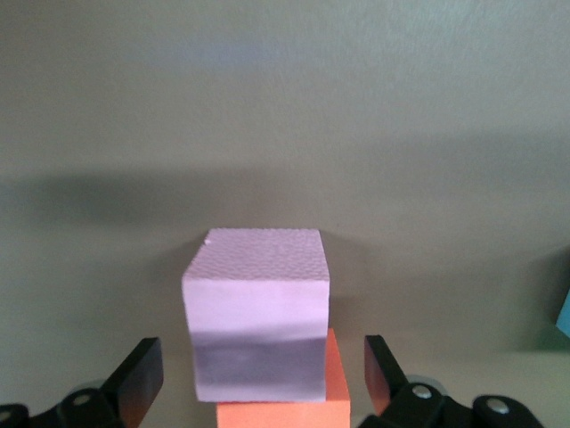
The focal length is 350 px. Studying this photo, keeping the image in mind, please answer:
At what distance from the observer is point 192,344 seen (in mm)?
144

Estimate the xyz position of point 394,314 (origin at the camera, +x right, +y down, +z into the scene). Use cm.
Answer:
(6.5, 6.0, 20.9)

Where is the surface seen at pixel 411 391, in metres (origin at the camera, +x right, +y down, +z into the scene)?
(0.038, 0.054, 0.105)

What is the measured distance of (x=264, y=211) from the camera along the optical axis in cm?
18.9

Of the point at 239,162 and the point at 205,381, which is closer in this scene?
the point at 205,381

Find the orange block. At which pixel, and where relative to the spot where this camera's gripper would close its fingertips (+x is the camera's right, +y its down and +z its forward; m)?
(283, 406), offset (0.009, 0.026, -0.010)

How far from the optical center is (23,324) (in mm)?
210

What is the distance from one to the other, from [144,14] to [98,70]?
0.04 meters

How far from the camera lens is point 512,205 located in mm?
188

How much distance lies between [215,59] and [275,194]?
0.07 metres

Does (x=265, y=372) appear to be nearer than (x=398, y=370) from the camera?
No

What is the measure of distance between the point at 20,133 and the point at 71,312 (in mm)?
107

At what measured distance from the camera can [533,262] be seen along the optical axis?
199 mm

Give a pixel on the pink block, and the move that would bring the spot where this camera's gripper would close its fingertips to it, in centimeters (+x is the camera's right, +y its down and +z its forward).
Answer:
(256, 312), offset (-0.1, -2.1, -2.6)

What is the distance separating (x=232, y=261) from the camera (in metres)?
0.15

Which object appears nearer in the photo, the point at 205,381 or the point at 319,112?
the point at 205,381

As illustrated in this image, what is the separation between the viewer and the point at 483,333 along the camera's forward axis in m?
0.21

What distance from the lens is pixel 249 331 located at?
0.14 m

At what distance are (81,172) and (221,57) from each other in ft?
0.31
